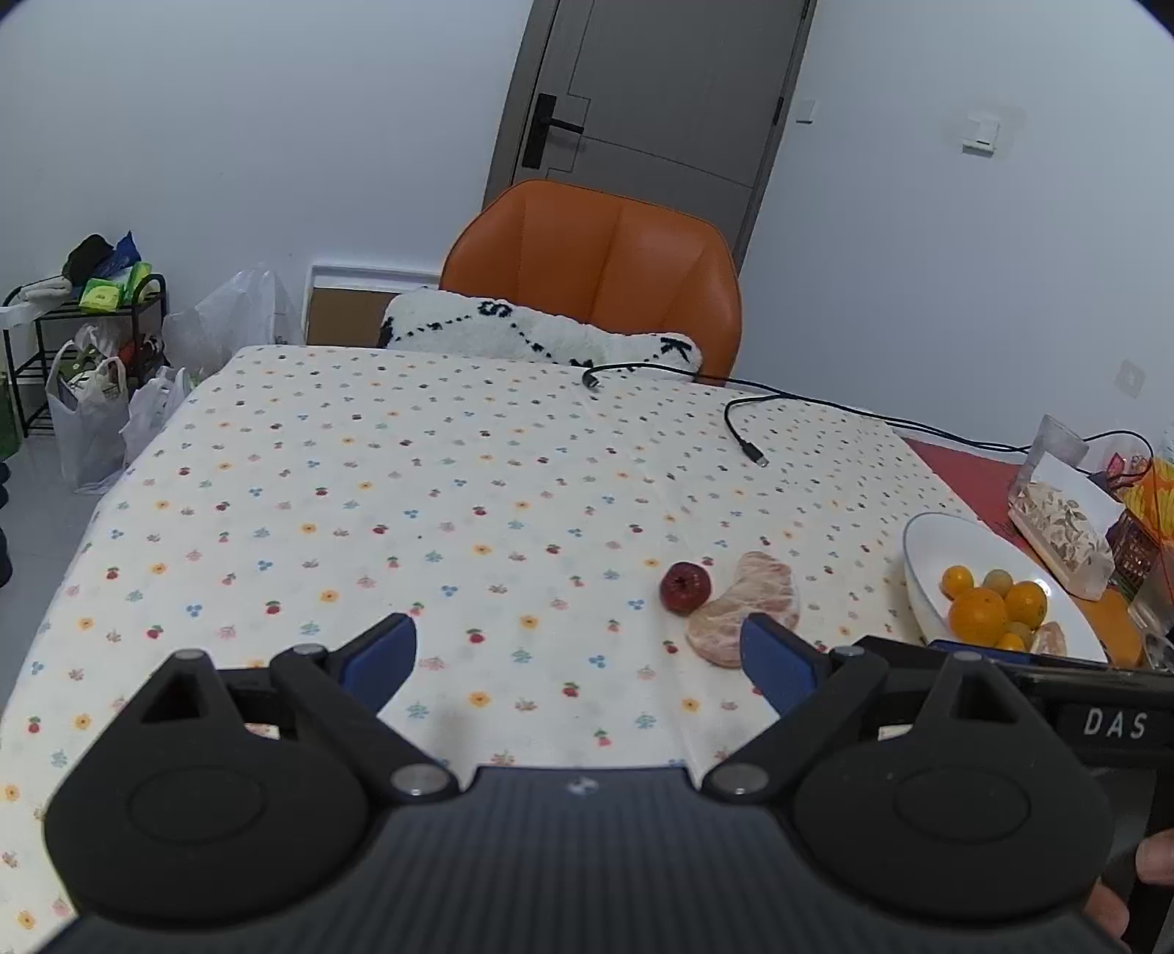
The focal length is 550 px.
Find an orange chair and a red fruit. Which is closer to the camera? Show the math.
Orange chair: pixel (594, 264), depth ≈ 85.1 cm
Red fruit: pixel (685, 586), depth ≈ 25.5 cm
Depths: 25.5 < 85.1
Closer to the camera: red fruit
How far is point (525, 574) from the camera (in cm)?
26.2
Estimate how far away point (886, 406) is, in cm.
114.8
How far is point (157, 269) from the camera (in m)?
1.227
